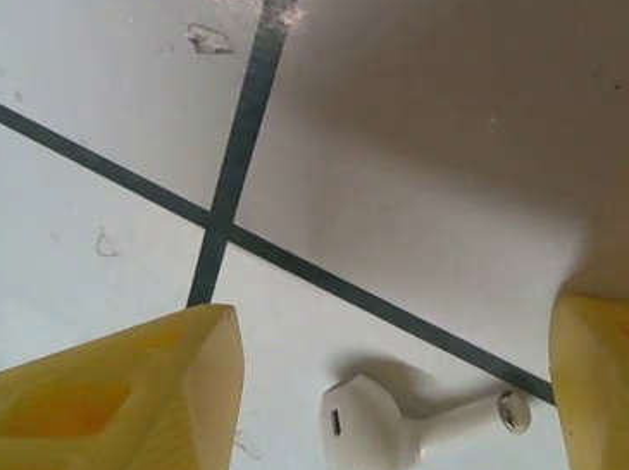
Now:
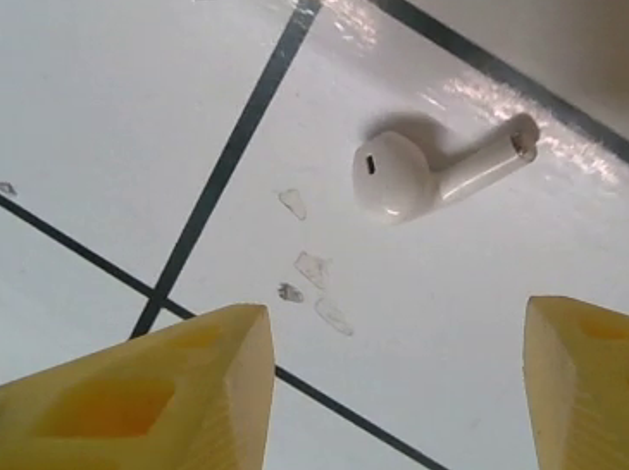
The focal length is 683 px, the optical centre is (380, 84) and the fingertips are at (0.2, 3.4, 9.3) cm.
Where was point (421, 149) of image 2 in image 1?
[394, 398]
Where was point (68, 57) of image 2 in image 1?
[1, 305]
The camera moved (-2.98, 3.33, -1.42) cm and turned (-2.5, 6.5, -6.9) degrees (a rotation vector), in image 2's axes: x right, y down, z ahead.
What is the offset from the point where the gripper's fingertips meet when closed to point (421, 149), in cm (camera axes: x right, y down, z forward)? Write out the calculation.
Same point in image 1: (394, 398)
Lens distortion: small
Corrected for the turn = (394, 398) rotated by (2.5, -6.5, 6.9) degrees = (281, 360)
Parallax in y = 360 - 149 = 211 px
Pixels from centre = 360 - 84 = 276 px
Depth = (focal length * move down - pixels from centre * move ahead) / parallax = (683 * 3.33 - 276 * (-1.42)) / 211 = (2274.39 - (-391.92)) / 211 = 2666.31 / 211 = 12.6 cm
Right of the camera = (x - centre x) * depth / focal length = (421 - 380) * 12.6 / 683 = 0.8 cm
Down from the camera = (y - centre y) * depth / focal length = (149 - 84) * 12.6 / 683 = 1.2 cm
From the fingertips = (right, down, depth) - fingertips = (0.8, 1.2, 12.6) - (0.2, 3.4, 9.3) = (0.6, -2.2, 3.3) cm
Would closing now pinch that exact spot? no
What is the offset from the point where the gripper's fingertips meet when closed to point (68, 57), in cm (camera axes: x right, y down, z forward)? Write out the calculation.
Same point in image 1: (1, 305)
Lens distortion: small
Corrected for the turn = (1, 305) rotated by (2.5, -6.5, 6.9) degrees = (-126, 233)
Parallax in x = -126 - 68 = -194 px
Pixels from centre = -126 - 380 = -506 px
Depth = (focal length * move right - pixels from centre * move ahead) / parallax = (683 * (-2.98) - (-506) * (-1.42)) / (-194) = (-2035.34 - 718.52) / (-194) = -2753.86 / (-194) = 14.2 cm
Right of the camera = (x - centre x) * depth / focal length = (68 - 380) * 14.2 / 683 = -6.5 cm
Down from the camera = (y - centre y) * depth / focal length = (57 - 84) * 14.2 / 683 = -0.6 cm
From the fingertips = (right, down, depth) - fingertips = (-6.5, -0.6, 14.2) - (0.2, 3.4, 9.3) = (-6.7, -4.0, 4.9) cm
Would closing now pinch that exact spot? no
